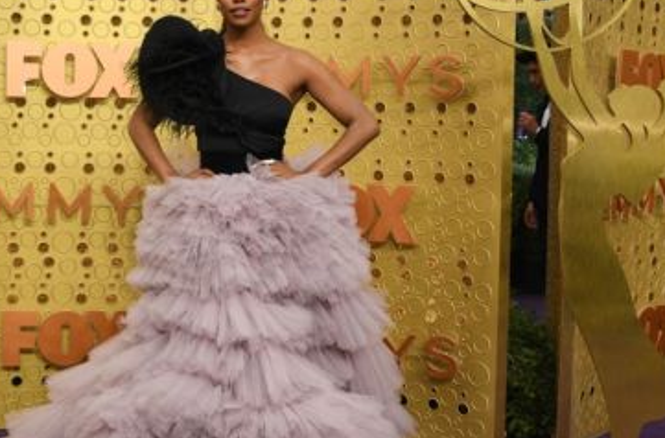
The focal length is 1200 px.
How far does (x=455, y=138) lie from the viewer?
16.4 ft

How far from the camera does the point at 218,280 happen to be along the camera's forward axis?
3.74m

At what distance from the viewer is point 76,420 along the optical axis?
3.83 metres

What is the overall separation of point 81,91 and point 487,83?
1.76 m

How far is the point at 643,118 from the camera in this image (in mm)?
4444

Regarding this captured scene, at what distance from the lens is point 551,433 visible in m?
5.27

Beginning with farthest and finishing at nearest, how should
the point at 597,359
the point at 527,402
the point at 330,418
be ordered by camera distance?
the point at 527,402 > the point at 597,359 > the point at 330,418

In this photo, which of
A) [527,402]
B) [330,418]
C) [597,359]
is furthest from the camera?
[527,402]

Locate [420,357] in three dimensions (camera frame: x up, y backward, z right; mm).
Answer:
(-587, -5124, 371)

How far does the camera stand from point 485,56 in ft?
16.1

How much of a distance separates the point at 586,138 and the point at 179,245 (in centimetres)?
155

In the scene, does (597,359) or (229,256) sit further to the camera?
(597,359)

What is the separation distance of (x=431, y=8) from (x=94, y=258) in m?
1.86

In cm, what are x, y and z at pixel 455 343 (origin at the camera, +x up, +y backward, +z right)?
(-51, -503, 51)

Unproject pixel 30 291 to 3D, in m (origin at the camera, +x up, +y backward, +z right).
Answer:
(-0.33, -5.30, -1.35)

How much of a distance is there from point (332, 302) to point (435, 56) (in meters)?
1.49

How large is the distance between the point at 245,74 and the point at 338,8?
4.13 feet

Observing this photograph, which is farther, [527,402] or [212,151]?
[527,402]

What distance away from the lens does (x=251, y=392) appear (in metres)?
3.65

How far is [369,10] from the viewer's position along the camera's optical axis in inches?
202

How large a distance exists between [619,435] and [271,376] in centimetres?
152

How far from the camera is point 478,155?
495 cm
